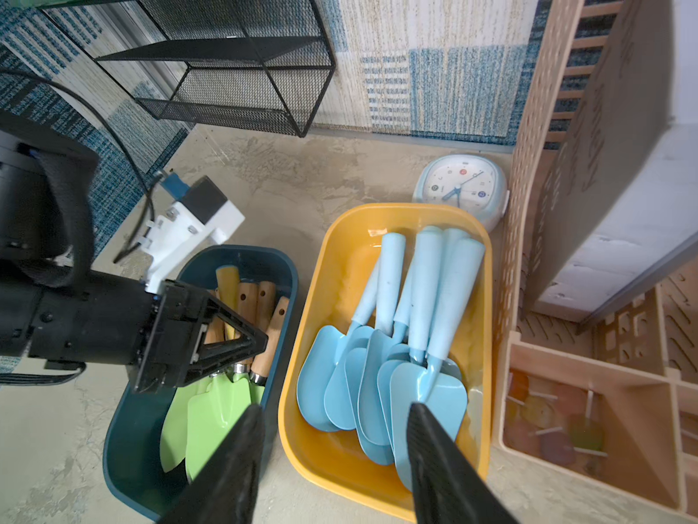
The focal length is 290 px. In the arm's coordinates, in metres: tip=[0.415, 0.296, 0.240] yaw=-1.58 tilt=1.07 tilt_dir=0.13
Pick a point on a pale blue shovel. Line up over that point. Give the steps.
Pale blue shovel: pixel (419, 384)
Going straight down, the gripper lands at: (391, 453)
Gap right in the image ≈ 0.029 m
Gap up in the image ≈ 0.048 m
Image right, in the arm's axes = (cos(yaw), sin(yaw)) = (cos(-1.58), sin(-1.58)) = (-0.009, -1.000)
Image up, in the arm's axes = (-sin(yaw), cos(yaw)) = (1.000, -0.009)
Move = gap right · image right + gap up · image up = 0.029 · (-0.009, -1.000) + 0.048 · (1.000, -0.009) = (0.048, -0.029) m
Target = tip + move = (0.415, 0.296) + (0.048, -0.029) = (0.463, 0.267) m
Distance to move = √(0.048² + (-0.029)²) = 0.056 m
Lined up before the move (within 0.02 m)? 0.056 ≥ 0.02, so no
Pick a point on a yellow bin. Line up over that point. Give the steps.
Yellow bin: pixel (329, 459)
Going straight down, the gripper lands at: (391, 453)
Gap right in the image ≈ -0.054 m
Gap up in the image ≈ -0.003 m
Image right, in the arm's axes = (cos(yaw), sin(yaw)) = (cos(-1.58), sin(-1.58)) = (-0.009, -1.000)
Image up, in the arm's axes = (-sin(yaw), cos(yaw)) = (1.000, -0.009)
Move = gap right · image right + gap up · image up = -0.054 · (-0.009, -1.000) + (-0.003) · (1.000, -0.009) = (-0.003, 0.054) m
Target = tip + move = (0.415, 0.296) + (-0.003, 0.054) = (0.412, 0.350) m
Distance to move = √((-0.003)² + 0.054²) = 0.054 m
Lined up before the move (within 0.02 m)? 0.054 ≥ 0.02, so no
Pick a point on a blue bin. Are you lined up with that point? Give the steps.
Blue bin: pixel (145, 488)
Going straight down, the gripper lands at: (391, 453)
Gap right in the image ≈ -0.240 m
Gap up in the image ≈ -0.025 m
Image right, in the arm's axes = (cos(yaw), sin(yaw)) = (cos(-1.58), sin(-1.58)) = (-0.009, -1.000)
Image up, in the arm's axes = (-sin(yaw), cos(yaw)) = (1.000, -0.009)
Move = gap right · image right + gap up · image up = -0.240 · (-0.009, -1.000) + (-0.025) · (1.000, -0.009) = (-0.023, 0.240) m
Target = tip + move = (0.415, 0.296) + (-0.023, 0.240) = (0.392, 0.536) m
Distance to move = √((-0.023)² + 0.240²) = 0.241 m
Lined up (within 0.02 m)? 0.241 ≥ 0.02, so no
